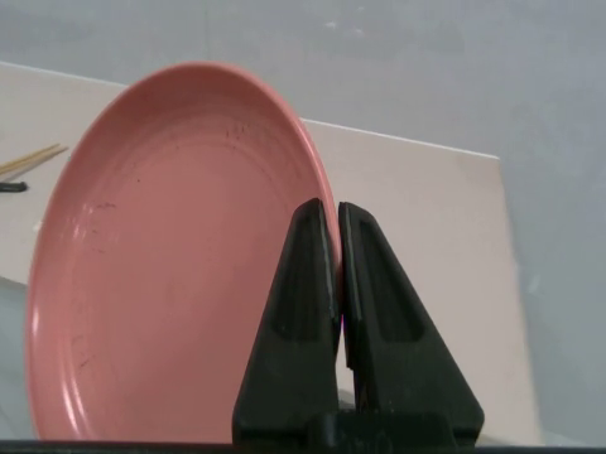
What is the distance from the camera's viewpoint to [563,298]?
0.94 metres

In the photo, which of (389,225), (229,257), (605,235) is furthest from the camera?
(605,235)

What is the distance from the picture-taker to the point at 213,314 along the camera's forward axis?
0.15m

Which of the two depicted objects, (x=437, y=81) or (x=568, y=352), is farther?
(x=568, y=352)

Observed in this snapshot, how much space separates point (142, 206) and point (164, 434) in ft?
0.30

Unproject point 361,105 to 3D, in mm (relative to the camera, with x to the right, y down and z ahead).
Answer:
(119, -248, 834)

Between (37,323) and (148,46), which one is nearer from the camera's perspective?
(37,323)

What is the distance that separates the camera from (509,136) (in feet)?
2.56

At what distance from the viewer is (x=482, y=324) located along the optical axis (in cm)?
47.6

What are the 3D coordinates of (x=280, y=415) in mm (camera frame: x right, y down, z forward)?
(-3, 29, 64)

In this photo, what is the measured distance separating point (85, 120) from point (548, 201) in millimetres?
941

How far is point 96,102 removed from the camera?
0.87 metres

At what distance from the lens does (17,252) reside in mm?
494

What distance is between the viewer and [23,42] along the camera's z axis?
3.291 feet

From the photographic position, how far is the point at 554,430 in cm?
119.9

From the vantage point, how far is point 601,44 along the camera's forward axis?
2.163 feet

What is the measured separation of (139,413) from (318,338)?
11.5cm

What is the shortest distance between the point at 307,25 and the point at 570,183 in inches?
23.27

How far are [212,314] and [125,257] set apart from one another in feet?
0.18

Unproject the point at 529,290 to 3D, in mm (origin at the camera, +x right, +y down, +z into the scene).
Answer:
(523, 146, 951)

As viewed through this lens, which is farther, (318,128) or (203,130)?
(318,128)

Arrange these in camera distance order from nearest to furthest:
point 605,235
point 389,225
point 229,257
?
point 229,257, point 389,225, point 605,235

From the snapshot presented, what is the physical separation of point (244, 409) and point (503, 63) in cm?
80.7
